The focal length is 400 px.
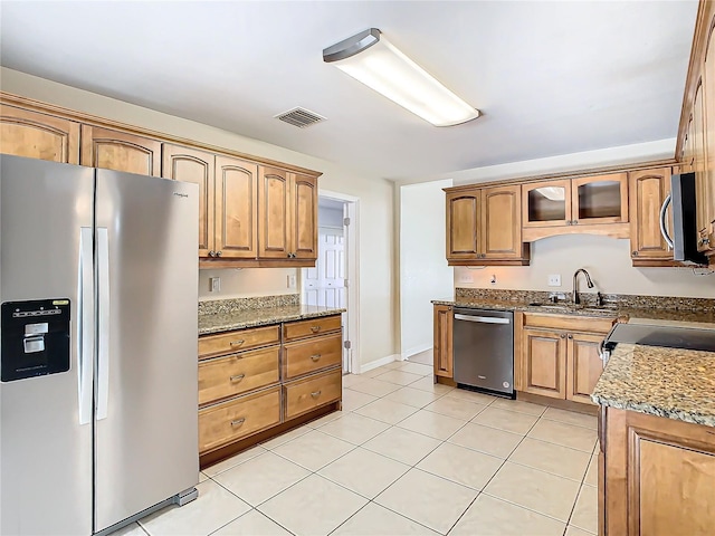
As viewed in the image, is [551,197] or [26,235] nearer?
[26,235]

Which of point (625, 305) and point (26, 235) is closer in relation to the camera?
point (26, 235)

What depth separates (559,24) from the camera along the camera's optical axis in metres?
1.86

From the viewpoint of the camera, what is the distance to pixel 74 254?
1759 mm

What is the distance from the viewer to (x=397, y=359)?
5340 mm

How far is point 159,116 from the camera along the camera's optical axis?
2900 millimetres

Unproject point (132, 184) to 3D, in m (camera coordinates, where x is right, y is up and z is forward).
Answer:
(-1.10, 0.41, 1.96)

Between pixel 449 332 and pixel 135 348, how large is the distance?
304cm

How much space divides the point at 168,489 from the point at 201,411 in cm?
46

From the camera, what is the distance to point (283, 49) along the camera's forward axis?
209cm

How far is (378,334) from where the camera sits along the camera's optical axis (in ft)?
16.6

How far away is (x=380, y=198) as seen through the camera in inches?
201

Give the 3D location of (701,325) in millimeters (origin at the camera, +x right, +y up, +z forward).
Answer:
(2270, -380, 2652)

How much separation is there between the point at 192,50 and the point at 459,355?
340cm

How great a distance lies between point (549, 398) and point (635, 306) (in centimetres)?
113

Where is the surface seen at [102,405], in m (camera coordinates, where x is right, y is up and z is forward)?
(-1.18, -0.64, 1.86)

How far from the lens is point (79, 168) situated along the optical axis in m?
1.79

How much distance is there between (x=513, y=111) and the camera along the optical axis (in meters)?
2.90

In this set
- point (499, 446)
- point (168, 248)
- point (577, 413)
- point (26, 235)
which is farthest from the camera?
point (577, 413)

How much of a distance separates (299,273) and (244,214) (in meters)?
1.07

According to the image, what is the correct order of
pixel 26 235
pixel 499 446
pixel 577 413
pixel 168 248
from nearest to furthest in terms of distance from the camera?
pixel 26 235, pixel 168 248, pixel 499 446, pixel 577 413

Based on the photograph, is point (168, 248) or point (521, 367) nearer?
point (168, 248)

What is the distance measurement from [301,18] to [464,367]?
336 cm
